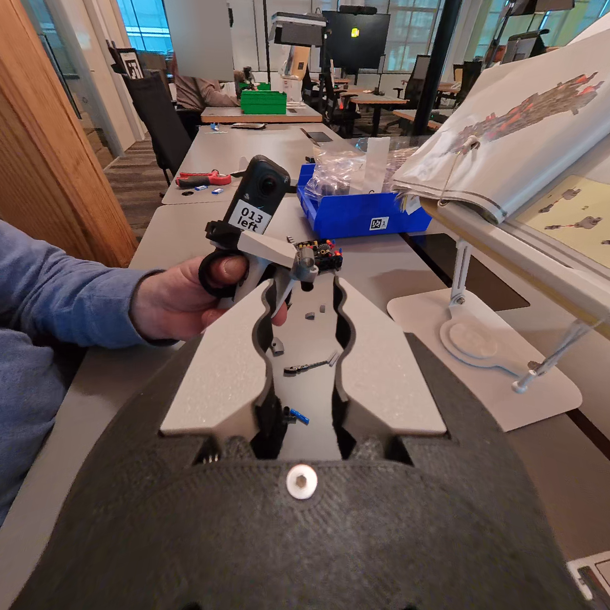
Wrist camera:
Estimate the real-world distance between the blue bin @ [346, 211] and the sticker @ [378, 223]. Report lengths in m. Use a full sentence.
The 3D distance between the blue bin @ [346, 211] and the sticker @ [378, 223] comes to 0.090 m.

Could you figure out which of pixel [143, 126] and the sticker @ [378, 223] is farther away? Use a full sentence.
Between the sticker @ [378, 223] and pixel [143, 126], the one that lies farther from the camera is pixel [143, 126].

Compute the norm of the vector from pixel [143, 126] to pixel [128, 38]. Report lengths in m. Use a full sentence.
The segment joining pixel [143, 126] and pixel [128, 38] has a length of 1.744 m.

Estimate the camera's range to the blue bin @ [346, 211]. Report lengths in m. Use a full sentence.
Along the camera's viewing axis, the blue bin @ [346, 211] is 0.534 m out.

How far is pixel [479, 303] located from pixel [532, 438]? Report lengths in m. Tell me briefly.
The distance separating pixel [479, 303] and pixel [532, 438] is roughly 0.216 m.

